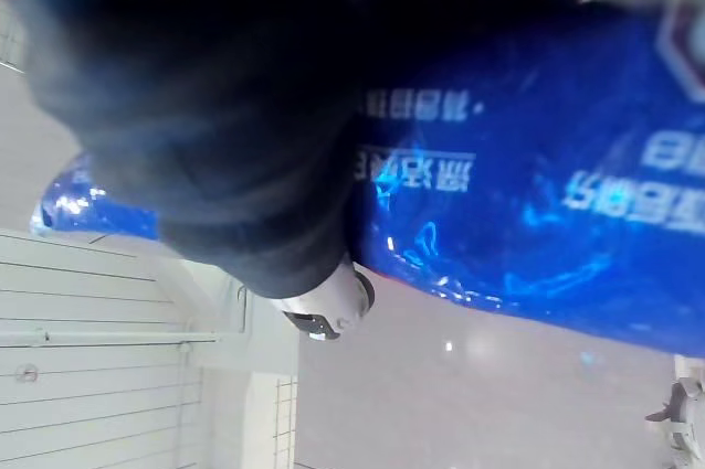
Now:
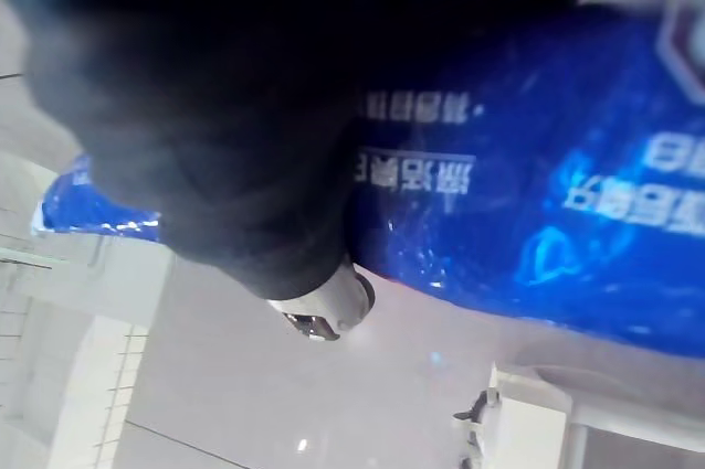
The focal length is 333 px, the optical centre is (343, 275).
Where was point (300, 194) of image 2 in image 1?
on the gripper
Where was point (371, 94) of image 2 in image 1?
on the gripper
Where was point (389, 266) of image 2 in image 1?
on the gripper
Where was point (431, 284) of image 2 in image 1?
on the gripper
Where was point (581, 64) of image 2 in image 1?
on the gripper
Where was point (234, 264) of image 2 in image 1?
on the gripper
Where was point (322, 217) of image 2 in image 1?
on the gripper
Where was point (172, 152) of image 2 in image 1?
on the gripper
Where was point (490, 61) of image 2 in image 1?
on the gripper
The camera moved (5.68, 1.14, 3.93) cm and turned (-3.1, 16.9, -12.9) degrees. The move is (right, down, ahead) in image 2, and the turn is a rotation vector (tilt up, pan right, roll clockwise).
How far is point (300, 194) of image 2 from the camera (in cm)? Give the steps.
Match in image 1: it moves with the camera, so can't triangulate
Depth ≈ 6.4 cm
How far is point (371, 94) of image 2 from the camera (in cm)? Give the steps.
Match in image 1: it moves with the camera, so can't triangulate
Depth ≈ 6.5 cm
